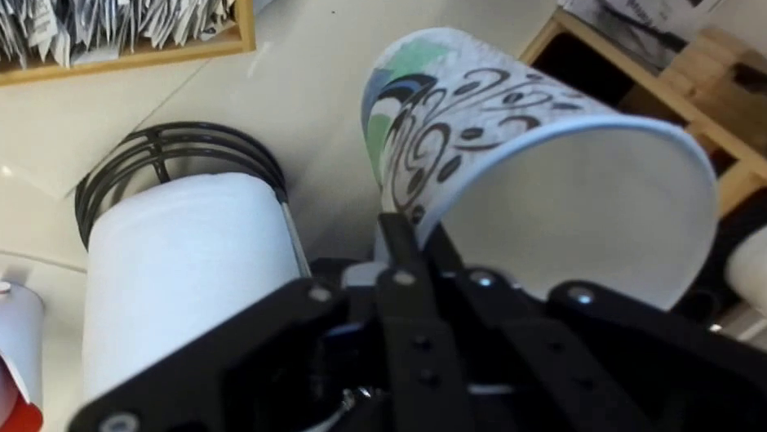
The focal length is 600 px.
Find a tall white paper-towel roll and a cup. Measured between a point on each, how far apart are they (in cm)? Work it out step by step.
Tall white paper-towel roll: pixel (192, 254), depth: about 36.2 cm
Cup: pixel (515, 202), depth: about 23.4 cm
Gap in the image plane: about 15.2 cm
Depth gap = 36.2 - 23.4 = 12.8 cm
Total distance = sqrt(gap in the image plane^2 + depth gap^2) = sqrt(15.2^2 + 12.8^2) = 19.9 cm
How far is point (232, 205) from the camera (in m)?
0.394
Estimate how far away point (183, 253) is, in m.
0.364
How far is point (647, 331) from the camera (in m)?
0.108
